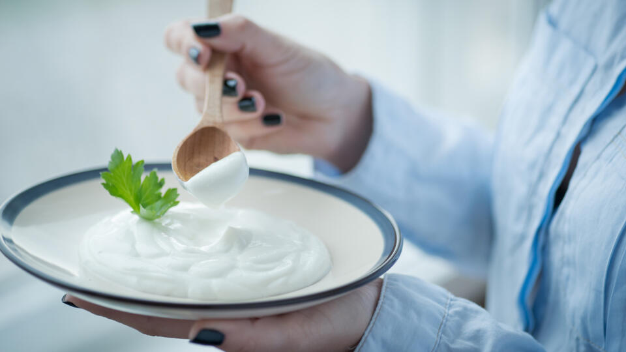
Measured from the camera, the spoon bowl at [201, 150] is 46 cm away.
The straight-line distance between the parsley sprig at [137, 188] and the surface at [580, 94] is 28 cm.
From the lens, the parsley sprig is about 41 cm away.
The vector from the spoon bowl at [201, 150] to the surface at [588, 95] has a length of 24 cm.
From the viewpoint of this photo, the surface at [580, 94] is 50 cm away.
